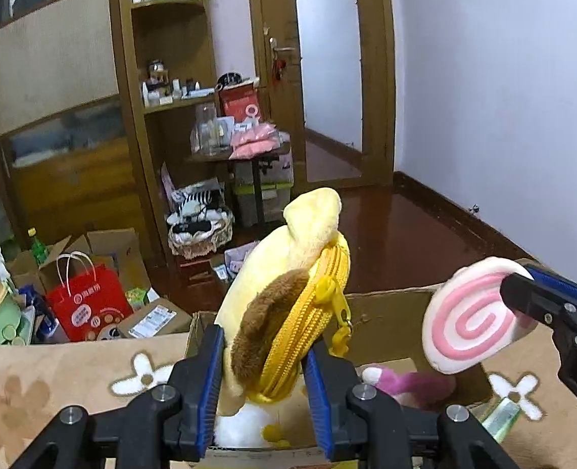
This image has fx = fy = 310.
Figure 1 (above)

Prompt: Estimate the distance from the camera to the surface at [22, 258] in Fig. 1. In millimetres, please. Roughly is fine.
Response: 846 mm

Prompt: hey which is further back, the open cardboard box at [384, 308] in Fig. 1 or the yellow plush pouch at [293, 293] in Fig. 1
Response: The open cardboard box

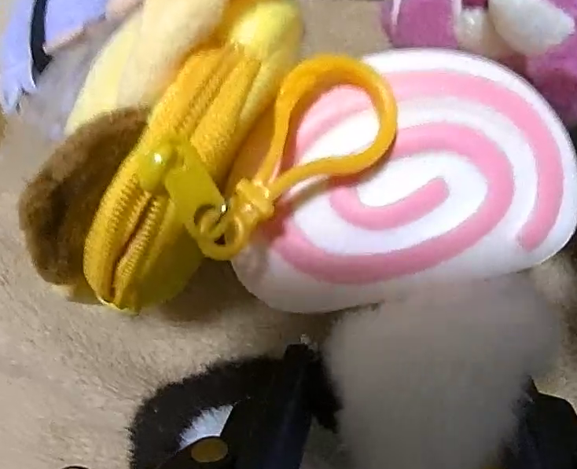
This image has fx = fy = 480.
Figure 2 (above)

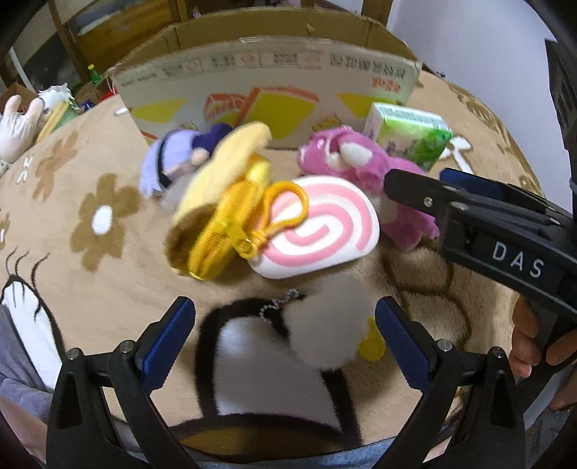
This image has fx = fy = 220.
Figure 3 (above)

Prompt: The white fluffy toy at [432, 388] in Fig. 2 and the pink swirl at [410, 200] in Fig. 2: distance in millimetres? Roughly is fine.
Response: 38 mm

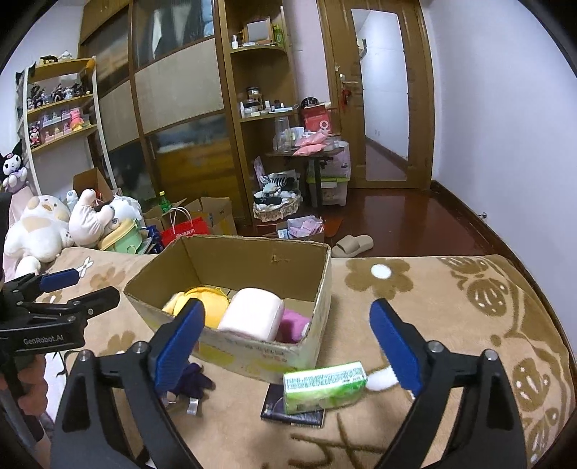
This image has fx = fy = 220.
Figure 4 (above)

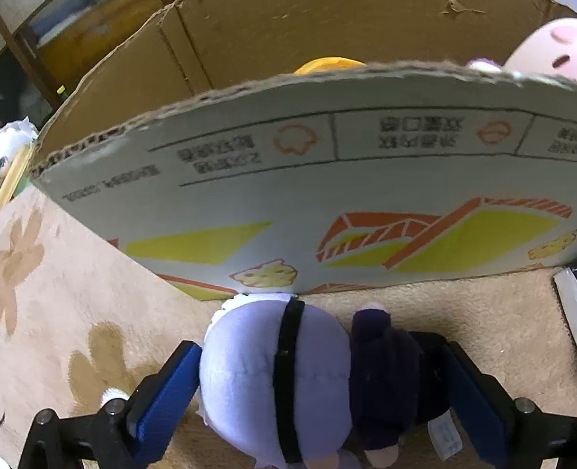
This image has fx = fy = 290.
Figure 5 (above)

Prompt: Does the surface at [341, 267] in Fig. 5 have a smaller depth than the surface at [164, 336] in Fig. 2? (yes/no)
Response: Yes

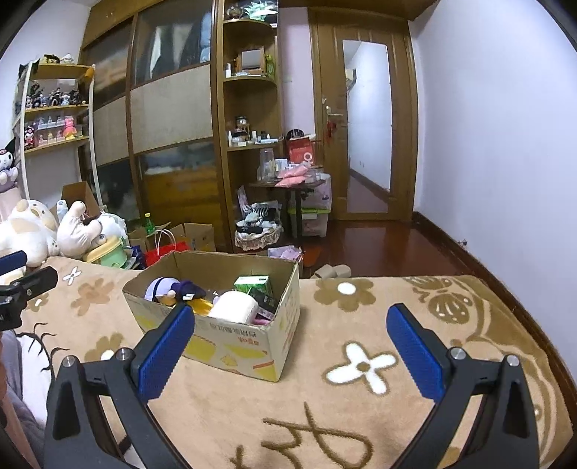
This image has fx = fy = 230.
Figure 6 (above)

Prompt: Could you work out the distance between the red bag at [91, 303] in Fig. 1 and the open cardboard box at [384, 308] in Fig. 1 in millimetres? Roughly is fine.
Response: 823 mm

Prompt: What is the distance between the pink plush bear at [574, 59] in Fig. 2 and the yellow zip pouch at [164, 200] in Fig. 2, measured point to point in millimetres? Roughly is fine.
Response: 92 mm

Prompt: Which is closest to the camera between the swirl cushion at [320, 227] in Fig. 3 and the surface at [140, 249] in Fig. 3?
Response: The swirl cushion at [320, 227] in Fig. 3

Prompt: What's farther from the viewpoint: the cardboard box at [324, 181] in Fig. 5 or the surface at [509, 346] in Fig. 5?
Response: The surface at [509, 346] in Fig. 5

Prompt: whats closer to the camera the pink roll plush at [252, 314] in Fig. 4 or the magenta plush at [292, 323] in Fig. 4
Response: The pink roll plush

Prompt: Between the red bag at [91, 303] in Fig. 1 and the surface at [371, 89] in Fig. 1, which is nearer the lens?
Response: The red bag at [91, 303] in Fig. 1

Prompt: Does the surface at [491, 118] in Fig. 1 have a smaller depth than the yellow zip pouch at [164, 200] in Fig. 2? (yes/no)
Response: No

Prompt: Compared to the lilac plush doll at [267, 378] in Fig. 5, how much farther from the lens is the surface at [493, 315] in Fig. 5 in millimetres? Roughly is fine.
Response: 24 mm

